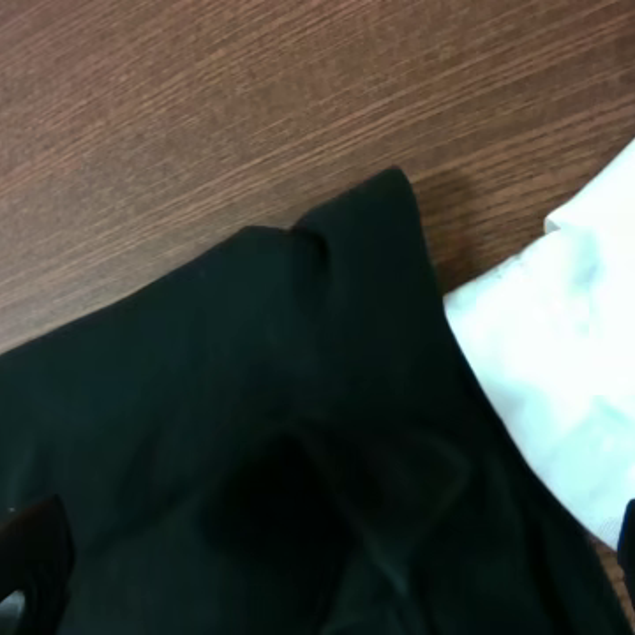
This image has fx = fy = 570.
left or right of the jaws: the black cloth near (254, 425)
Left
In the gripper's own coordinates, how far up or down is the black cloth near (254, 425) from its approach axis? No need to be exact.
1 inch down
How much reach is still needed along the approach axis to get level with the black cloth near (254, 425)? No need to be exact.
About 3 inches
